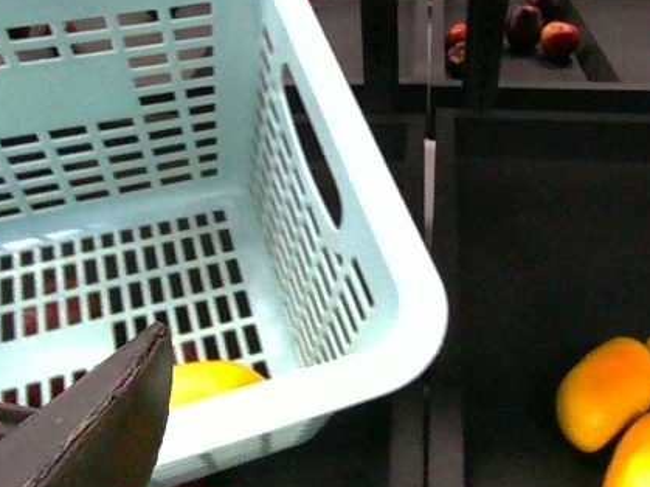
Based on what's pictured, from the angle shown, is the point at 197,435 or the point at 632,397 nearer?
the point at 197,435

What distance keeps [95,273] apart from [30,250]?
0.171 feet

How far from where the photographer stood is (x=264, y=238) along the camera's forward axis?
0.46 m

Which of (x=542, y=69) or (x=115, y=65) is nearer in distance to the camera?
(x=115, y=65)

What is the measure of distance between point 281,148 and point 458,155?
0.56m

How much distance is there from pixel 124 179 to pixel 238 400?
293 millimetres

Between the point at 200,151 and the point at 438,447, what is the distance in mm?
288

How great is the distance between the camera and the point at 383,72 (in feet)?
2.91

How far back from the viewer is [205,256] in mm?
470

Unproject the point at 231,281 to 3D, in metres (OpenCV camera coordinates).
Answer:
(-0.067, 0.027, 0.460)

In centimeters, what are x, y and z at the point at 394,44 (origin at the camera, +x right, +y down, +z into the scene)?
(9.9, -28.4, 86.0)

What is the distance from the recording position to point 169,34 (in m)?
0.39

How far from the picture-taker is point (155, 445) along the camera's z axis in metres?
0.10

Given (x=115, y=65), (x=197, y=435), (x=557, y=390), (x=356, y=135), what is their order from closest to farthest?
(x=197, y=435), (x=356, y=135), (x=115, y=65), (x=557, y=390)

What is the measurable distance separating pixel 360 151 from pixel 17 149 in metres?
0.26

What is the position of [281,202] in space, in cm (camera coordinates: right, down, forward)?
(-2.7, -2.6, 39.2)

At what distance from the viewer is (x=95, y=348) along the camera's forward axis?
1.393 feet

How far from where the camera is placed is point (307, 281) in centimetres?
36.4

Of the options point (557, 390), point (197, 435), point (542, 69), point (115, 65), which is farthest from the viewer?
point (542, 69)

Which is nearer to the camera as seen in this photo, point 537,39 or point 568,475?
point 568,475

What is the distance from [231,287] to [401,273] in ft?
0.75

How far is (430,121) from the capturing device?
96.2cm

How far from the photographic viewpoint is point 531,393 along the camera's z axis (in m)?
0.56
